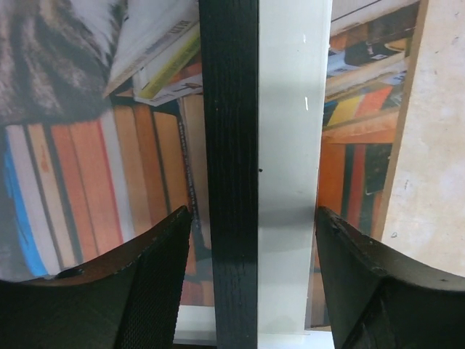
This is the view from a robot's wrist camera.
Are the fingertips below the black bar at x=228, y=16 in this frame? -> yes
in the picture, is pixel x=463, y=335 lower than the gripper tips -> yes
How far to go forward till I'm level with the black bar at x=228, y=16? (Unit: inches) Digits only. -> 1.7
